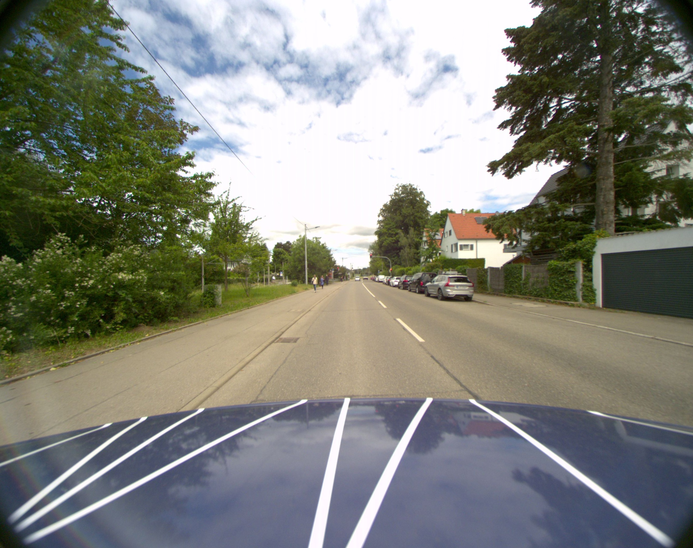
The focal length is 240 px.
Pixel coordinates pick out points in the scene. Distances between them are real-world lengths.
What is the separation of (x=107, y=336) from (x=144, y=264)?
3060mm

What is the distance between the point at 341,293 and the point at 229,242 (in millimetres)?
10442

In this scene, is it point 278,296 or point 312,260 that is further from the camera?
point 312,260

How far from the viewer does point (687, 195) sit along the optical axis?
462 inches

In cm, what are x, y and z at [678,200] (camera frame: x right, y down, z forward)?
(1693, -390, 1247)

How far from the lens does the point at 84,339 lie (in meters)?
5.48

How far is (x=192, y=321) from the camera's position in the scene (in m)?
8.80

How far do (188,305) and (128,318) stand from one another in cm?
224

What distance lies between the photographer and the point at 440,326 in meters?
8.31

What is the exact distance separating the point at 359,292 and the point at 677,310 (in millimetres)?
20597

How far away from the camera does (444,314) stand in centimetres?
1083

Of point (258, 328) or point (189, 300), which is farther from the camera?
point (189, 300)

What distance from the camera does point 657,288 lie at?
867 cm

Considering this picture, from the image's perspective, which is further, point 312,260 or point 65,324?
point 312,260

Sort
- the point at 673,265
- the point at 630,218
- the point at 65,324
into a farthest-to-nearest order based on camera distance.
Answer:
the point at 630,218
the point at 673,265
the point at 65,324

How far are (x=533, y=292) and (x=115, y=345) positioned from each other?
1783 cm

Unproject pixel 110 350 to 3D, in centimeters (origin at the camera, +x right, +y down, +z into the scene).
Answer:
(-525, 162, 538)

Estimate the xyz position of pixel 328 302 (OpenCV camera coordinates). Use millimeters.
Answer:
(-1184, 1619, 15264)

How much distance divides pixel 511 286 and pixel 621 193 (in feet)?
23.4

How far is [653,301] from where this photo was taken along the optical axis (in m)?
8.78

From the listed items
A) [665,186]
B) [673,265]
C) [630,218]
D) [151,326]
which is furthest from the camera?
[630,218]

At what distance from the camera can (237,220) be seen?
54.9 feet

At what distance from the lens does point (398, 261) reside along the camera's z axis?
202ft
